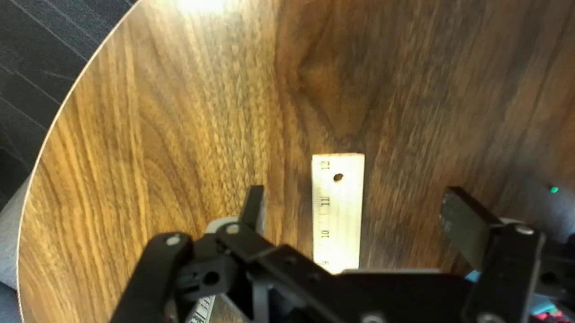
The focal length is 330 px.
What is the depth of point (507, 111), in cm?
19.1
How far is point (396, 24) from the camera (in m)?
0.170
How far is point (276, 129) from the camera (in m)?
0.193
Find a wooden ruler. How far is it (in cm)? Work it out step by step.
Position in the image: (336, 167)
Opposite edges: (312, 213), (361, 213)
Apparent span = 361 - 312 = 49 px
Real span ~ 3.2 cm
Distance = focal length * real span / apparent span = 330 * 3.2 / 49 = 21.6 cm
